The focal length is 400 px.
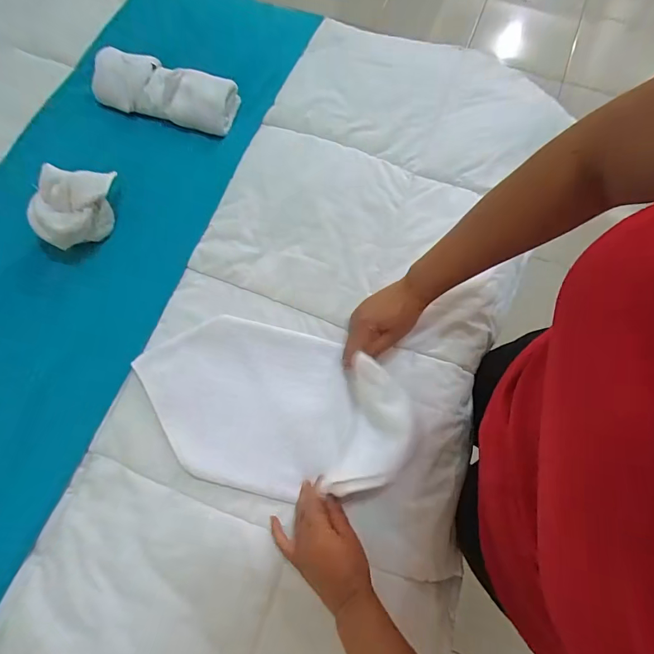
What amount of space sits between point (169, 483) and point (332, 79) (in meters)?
0.664

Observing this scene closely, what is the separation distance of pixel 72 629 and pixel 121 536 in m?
0.098

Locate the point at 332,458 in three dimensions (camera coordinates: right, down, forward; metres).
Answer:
(0.007, 0.170, 0.513)

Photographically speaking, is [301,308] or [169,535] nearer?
[169,535]

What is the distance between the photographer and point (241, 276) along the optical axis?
592 mm

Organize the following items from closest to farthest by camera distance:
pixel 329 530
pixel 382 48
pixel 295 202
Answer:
pixel 329 530 < pixel 295 202 < pixel 382 48

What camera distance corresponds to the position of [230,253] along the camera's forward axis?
0.597 m

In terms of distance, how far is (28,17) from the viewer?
0.737 meters

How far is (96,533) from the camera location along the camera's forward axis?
0.485 metres

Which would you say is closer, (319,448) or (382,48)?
(319,448)

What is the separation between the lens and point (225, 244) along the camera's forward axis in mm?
600

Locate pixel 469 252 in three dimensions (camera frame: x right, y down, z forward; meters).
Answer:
(0.159, -0.083, 0.444)

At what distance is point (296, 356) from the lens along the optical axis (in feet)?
1.821

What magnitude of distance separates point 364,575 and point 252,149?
0.596 m

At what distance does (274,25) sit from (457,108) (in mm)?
414

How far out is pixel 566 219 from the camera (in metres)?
0.381

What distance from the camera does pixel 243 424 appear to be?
1.714 ft

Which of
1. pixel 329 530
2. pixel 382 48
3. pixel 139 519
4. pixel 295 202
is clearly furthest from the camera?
pixel 382 48

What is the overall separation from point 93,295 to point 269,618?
61.0 centimetres

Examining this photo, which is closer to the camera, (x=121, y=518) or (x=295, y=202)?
(x=121, y=518)

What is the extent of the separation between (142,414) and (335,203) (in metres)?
0.406

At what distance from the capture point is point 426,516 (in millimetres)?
506

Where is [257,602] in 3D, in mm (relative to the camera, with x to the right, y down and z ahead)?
(-82, 324, 467)
